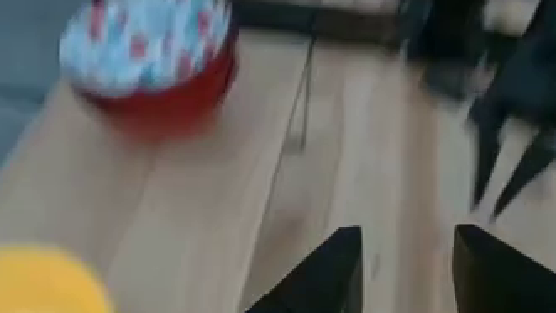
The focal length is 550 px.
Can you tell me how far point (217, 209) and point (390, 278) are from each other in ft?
0.683

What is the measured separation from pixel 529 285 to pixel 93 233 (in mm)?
351

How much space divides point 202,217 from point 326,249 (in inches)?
12.05

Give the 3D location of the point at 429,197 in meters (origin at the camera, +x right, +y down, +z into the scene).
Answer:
(0.164, 0.045, 0.574)

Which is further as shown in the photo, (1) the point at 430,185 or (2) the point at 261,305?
(1) the point at 430,185

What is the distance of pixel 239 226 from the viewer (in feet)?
1.267

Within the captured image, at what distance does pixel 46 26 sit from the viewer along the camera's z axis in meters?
2.028

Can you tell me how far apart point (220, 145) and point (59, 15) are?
1848 millimetres

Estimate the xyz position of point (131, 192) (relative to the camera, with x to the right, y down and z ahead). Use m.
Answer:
(-0.101, 0.026, 0.406)

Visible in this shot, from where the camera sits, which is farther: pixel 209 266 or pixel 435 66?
pixel 435 66

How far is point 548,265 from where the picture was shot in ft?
1.698

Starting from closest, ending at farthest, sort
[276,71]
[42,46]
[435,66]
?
[276,71] < [435,66] < [42,46]

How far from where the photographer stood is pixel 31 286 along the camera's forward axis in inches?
13.45

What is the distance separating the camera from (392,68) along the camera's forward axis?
0.703 meters

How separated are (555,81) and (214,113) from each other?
0.866 ft

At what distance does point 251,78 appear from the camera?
0.479 meters

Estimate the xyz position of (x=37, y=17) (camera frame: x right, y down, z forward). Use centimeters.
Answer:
(-82.9, -48.6, 205.3)

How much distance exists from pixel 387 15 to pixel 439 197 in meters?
0.301

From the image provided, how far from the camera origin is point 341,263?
8.5 cm

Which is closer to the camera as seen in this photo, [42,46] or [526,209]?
[526,209]

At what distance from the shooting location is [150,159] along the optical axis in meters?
0.424

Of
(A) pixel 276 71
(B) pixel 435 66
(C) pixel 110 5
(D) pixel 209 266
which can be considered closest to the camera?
(D) pixel 209 266

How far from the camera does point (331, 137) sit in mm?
631
